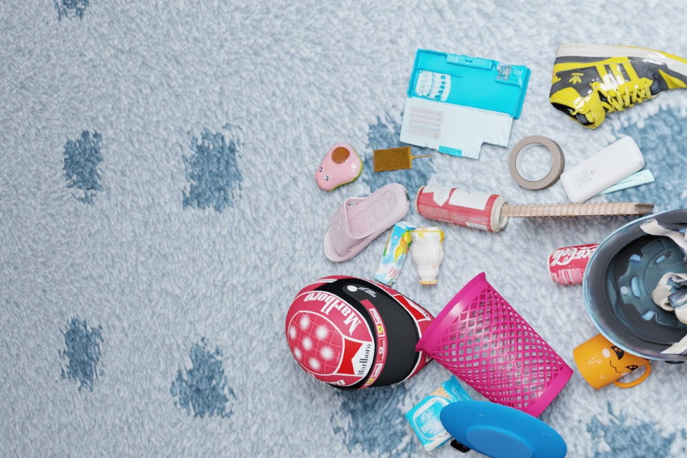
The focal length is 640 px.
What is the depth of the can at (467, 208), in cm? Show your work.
Opposite edges: (415, 201), (508, 218)
Actual size across the line of sight ≈ 17.2 cm
Apparent size = √((508 − 415)² + (218 − 201)²) = 95 px
Depth = focal length × actual size / apparent size = 640 × 17.2 / 95 = 115.9 cm
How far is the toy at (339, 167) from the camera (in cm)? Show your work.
Opposite edges: (315, 179), (361, 160)
Actual size across the line of sight ≈ 10.3 cm
Apparent size = √((361 − 315)² + (179 − 160)²) = 50 px
Depth = focal length × actual size / apparent size = 640 × 10.3 / 50 = 131.8 cm
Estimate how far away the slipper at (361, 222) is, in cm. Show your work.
Opposite edges: (324, 250), (404, 186)
Actual size across the line of sight ≈ 20.1 cm
Apparent size = √((404 − 324)² + (250 − 186)²) = 102 px
Depth = focal length × actual size / apparent size = 640 × 20.1 / 102 = 126.1 cm
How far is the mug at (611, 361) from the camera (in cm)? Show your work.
Opposite edges: (574, 348), (639, 383)
Actual size across the line of sight ≈ 12.2 cm
Apparent size = √((639 − 574)² + (383 − 348)²) = 74 px
Depth = focal length × actual size / apparent size = 640 × 12.2 / 74 = 105.5 cm
